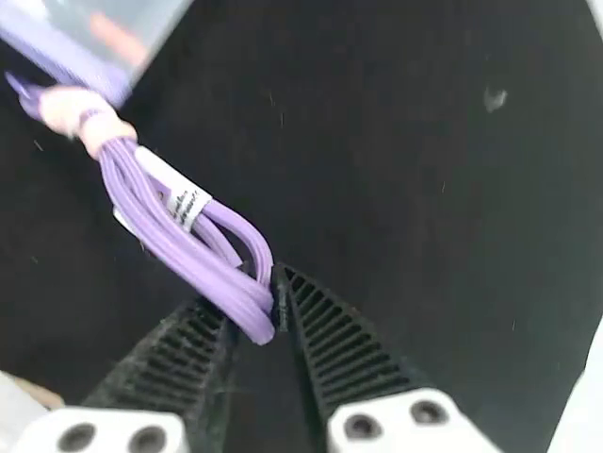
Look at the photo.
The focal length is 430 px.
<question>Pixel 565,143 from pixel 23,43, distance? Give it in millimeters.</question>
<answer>Close to 409 mm.</answer>
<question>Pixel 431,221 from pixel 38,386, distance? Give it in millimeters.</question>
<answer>Close to 252 mm.</answer>
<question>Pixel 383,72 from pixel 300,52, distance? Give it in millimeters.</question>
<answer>Close to 64 mm.</answer>
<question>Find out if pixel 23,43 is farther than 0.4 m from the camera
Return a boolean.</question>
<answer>False</answer>
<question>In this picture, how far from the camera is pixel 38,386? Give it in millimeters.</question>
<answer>Roughly 191 mm from the viewpoint.</answer>
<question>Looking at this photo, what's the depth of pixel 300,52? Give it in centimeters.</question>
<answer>About 24.9 cm.</answer>
